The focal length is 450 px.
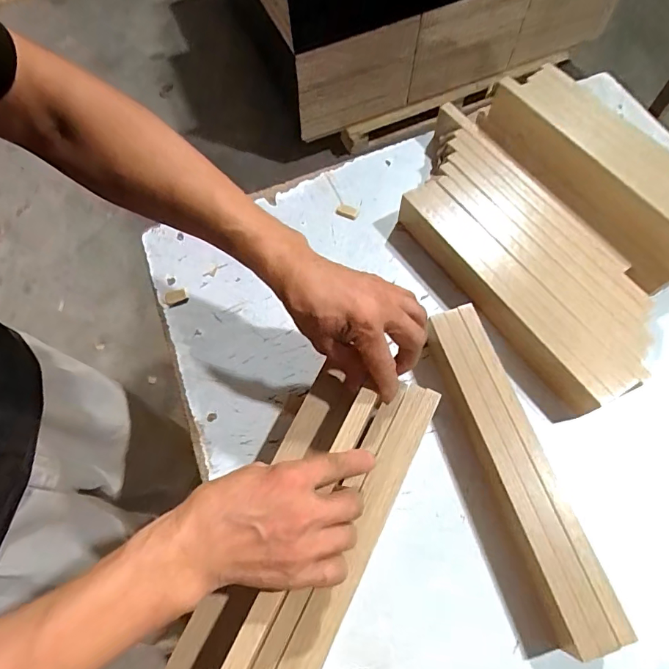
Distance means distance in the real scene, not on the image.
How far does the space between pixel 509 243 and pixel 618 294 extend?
0.390ft

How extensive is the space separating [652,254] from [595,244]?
52 mm

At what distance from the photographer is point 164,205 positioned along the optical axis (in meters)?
0.372

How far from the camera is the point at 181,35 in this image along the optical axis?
2.127 metres

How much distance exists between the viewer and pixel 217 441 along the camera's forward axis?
1.527ft

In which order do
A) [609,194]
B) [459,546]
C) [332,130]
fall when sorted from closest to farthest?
[459,546], [609,194], [332,130]

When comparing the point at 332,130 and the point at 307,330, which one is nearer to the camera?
the point at 307,330

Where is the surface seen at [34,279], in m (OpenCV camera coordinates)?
(-1.121, -0.208, 1.624)

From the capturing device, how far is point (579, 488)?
44.4cm

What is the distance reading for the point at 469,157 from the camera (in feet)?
1.820

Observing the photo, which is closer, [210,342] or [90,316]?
[210,342]

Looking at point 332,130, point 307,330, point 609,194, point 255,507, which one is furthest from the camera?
point 332,130

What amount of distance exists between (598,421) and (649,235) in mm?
195

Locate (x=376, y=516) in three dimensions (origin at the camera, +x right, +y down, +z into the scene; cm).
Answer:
(3.6, 15.6, 38.7)

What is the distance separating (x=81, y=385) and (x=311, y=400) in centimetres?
36.0

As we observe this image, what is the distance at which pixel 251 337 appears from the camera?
51.7 centimetres

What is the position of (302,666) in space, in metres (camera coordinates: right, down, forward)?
(-0.025, 0.253, 0.344)

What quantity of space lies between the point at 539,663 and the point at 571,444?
19.1 cm

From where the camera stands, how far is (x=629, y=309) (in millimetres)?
461

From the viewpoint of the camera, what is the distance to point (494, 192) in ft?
1.756

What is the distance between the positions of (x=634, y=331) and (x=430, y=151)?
1.110 feet

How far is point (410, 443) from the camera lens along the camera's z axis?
408 millimetres

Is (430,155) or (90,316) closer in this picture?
(430,155)
